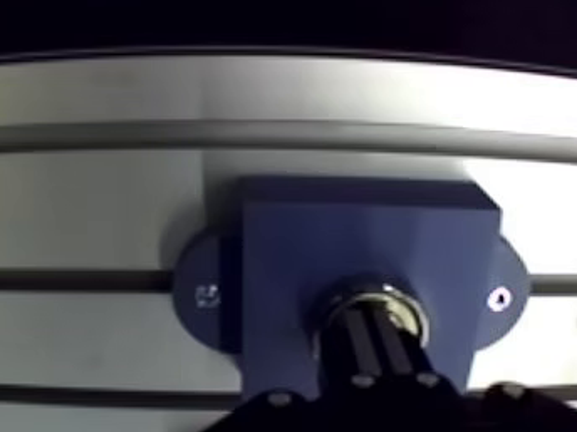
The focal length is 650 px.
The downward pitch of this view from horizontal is 69°.
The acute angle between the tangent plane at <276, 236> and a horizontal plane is 1°.
